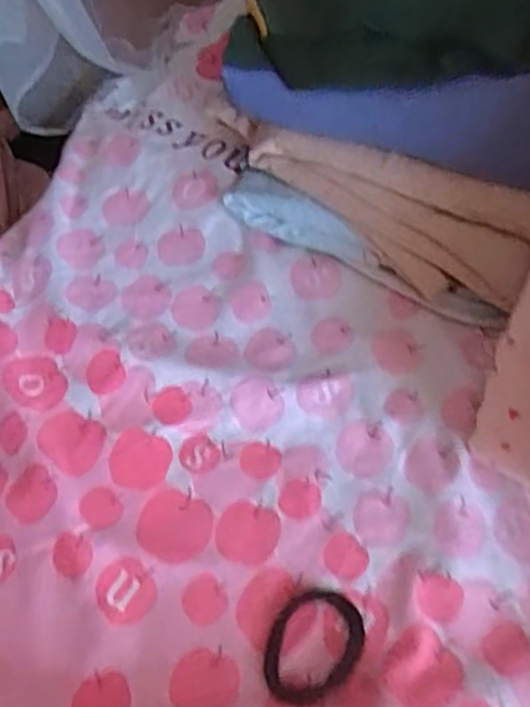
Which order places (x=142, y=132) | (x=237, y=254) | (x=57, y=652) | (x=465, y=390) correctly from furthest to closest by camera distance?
(x=142, y=132) → (x=237, y=254) → (x=465, y=390) → (x=57, y=652)

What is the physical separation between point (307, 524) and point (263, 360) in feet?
0.408

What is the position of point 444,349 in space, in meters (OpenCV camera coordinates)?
(0.129, -0.004, 0.509)

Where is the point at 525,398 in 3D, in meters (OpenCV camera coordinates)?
(0.158, 0.027, 0.433)

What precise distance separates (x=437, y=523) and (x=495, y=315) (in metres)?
0.153

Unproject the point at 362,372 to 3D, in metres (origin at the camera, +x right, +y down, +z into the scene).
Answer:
(0.070, 0.013, 0.508)

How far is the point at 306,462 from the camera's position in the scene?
48.6cm

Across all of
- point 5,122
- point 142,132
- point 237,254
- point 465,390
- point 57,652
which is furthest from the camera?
point 5,122

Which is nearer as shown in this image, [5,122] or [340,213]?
[340,213]

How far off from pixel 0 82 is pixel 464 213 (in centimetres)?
52.3

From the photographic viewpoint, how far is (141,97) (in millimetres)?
674

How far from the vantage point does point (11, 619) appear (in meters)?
0.450

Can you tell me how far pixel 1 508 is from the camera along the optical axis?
18.97 inches

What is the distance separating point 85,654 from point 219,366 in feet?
0.658

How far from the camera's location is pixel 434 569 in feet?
1.449

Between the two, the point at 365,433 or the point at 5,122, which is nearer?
the point at 365,433

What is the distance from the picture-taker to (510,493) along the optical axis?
466 mm

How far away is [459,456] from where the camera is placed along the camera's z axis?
47.0 cm

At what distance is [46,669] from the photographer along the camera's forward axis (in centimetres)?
43.4

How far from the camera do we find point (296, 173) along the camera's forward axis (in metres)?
0.541

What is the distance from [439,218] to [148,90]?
1.118 ft

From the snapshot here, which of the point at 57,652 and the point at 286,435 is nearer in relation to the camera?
the point at 57,652

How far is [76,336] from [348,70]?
278 millimetres
